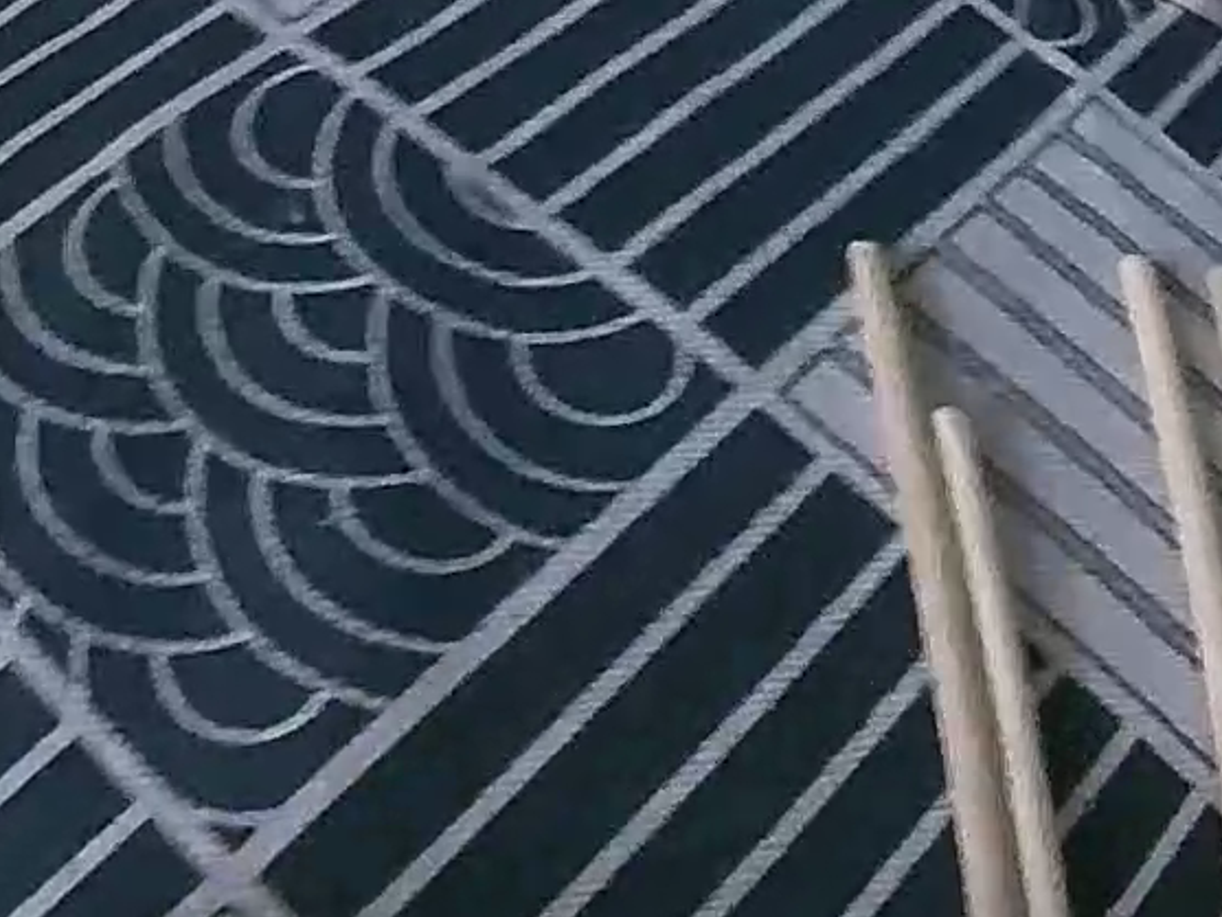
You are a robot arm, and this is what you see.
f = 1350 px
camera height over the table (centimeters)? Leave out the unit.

12.4

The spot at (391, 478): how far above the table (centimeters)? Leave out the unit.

0.0

